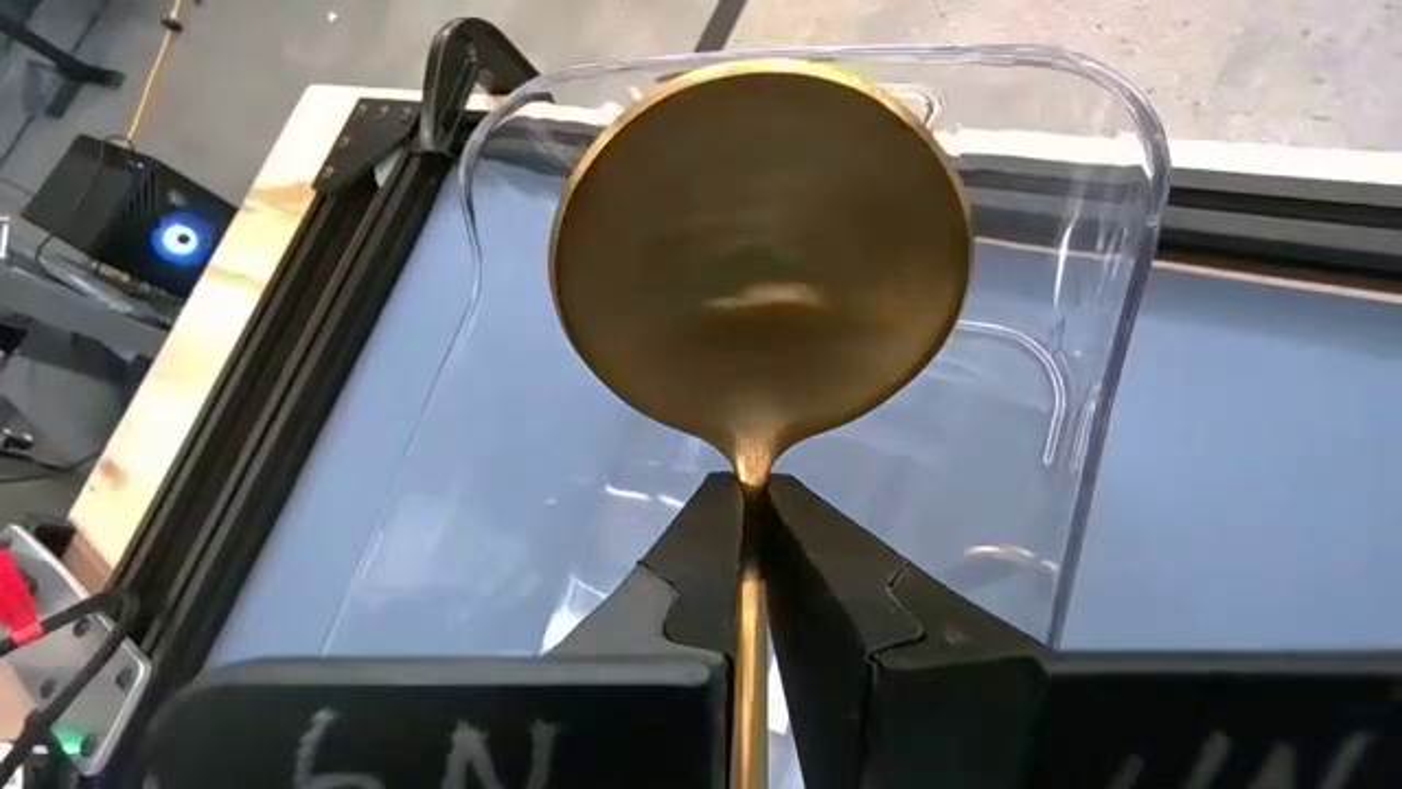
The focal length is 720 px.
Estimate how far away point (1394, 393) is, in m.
0.179
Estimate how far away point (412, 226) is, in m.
0.364
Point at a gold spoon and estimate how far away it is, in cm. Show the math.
Position in the image: (756, 244)
Endpoints: (618, 394), (905, 107)
Size in pixels = √((905 − 618)² + (394 − 107)²) = 406 px
Actual size ≈ 5.8 cm
Distance from the camera = focal length × actual size / size in pixels = 720 × 5.8 / 406 = 10.3 cm
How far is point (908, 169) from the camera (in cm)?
10.1
